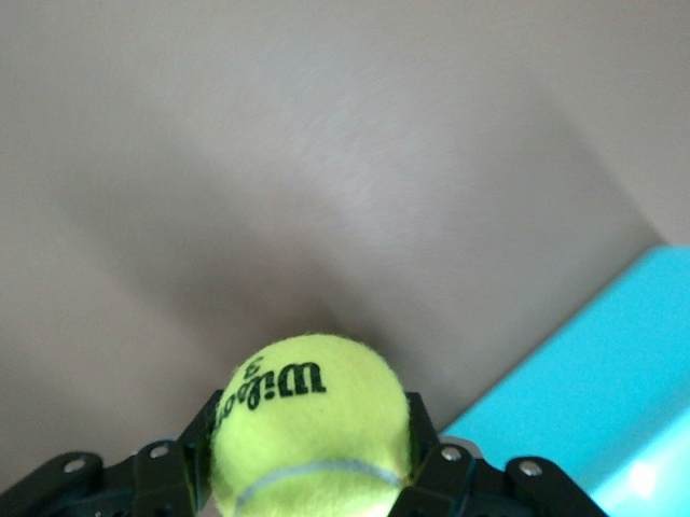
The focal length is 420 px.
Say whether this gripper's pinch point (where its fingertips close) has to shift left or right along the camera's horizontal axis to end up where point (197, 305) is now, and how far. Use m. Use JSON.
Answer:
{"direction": "left", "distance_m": 0.068}

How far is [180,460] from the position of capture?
0.365 feet

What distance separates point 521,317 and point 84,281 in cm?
23.5

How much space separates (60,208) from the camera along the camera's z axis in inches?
8.14

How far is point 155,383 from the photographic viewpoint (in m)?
0.22

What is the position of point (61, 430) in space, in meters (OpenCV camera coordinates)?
(-0.153, 0.091, 0.221)

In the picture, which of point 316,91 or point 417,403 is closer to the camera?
point 417,403

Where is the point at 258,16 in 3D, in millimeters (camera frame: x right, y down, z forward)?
(-44, -119, 203)

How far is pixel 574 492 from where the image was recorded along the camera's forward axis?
96 mm

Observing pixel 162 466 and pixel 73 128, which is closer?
pixel 162 466

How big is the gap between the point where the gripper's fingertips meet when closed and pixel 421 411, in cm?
4.5

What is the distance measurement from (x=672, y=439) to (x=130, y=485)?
170 millimetres

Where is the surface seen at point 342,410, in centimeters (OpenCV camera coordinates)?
(-0.2, 4.5, 12.5)

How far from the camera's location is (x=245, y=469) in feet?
0.39

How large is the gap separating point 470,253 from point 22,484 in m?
0.20

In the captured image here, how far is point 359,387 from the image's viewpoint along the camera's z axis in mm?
133

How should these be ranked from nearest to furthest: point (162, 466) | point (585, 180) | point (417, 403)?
point (162, 466), point (417, 403), point (585, 180)

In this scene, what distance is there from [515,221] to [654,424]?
114 mm

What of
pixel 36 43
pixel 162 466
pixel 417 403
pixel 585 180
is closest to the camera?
pixel 162 466

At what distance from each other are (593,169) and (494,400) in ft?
0.45

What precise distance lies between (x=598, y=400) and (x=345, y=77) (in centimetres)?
19.0

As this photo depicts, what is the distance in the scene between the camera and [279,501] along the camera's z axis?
11.4 centimetres

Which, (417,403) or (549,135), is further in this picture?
(549,135)

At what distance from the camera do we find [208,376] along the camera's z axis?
0.22 metres

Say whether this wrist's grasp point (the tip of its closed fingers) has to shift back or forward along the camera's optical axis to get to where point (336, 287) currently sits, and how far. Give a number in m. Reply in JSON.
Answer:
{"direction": "forward", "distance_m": 0.060}

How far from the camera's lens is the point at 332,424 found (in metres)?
0.12

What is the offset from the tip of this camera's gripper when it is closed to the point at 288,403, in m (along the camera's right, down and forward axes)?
(-0.007, -0.017, -0.039)
